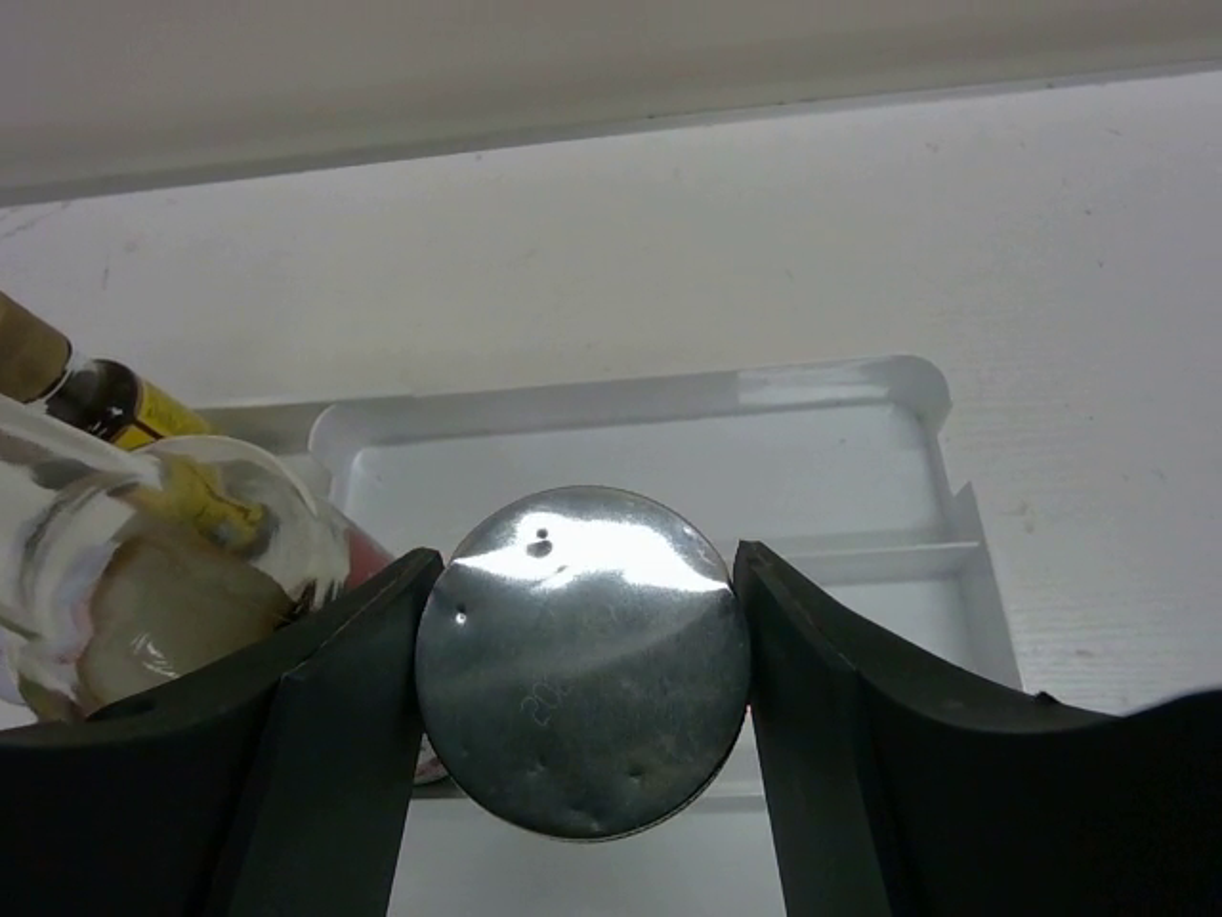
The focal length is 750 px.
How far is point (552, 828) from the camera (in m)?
0.11
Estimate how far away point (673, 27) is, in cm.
40.2
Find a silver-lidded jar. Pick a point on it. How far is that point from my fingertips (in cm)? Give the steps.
Where the fingertips would meet: pixel (589, 562), depth ≈ 14.9 cm
Silver-lidded jar: pixel (583, 650), depth ≈ 11.6 cm
Ahead = object depth - fingertip depth = 11.6 - 14.9 = -3.3 cm
Right of the fingertips ≈ 0.0 cm
Down from the fingertips ≈ 0.9 cm
Distance = √(ahead² + right² + down²) = √((-3.3)² + 0.0² + 0.9²) = 3.4 cm
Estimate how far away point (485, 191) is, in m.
0.42
